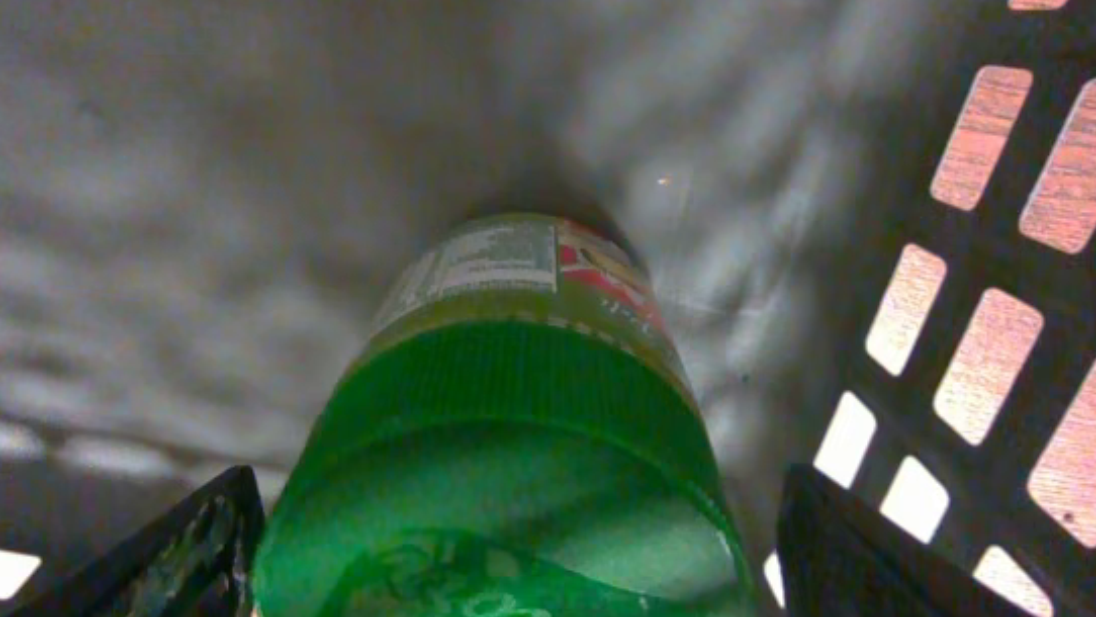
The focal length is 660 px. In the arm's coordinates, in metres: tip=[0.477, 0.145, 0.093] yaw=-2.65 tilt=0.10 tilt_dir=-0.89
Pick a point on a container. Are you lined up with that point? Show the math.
Container: pixel (502, 496)
Going straight down, the gripper lands at: (524, 500)
Gap right in the image ≈ -0.001 m
Gap up in the image ≈ 0.013 m
Image right, in the arm's axes = (cos(yaw), sin(yaw)) = (cos(-2.65), sin(-2.65)) = (-0.882, -0.472)
Image up, in the arm's axes = (-sin(yaw), cos(yaw)) = (0.472, -0.882)
Move = gap right × image right + gap up × image up = -0.001 × (-0.882, -0.472) + 0.013 × (0.472, -0.882) = (0.007, -0.011) m
New position = tip + move = (0.477, 0.145) + (0.007, -0.011) = (0.484, 0.134) m
Length of the move = √(0.007² + (-0.011)²) = 0.013 m
Lined up (within 0.02 m)? 0.013 < 0.02, so yes
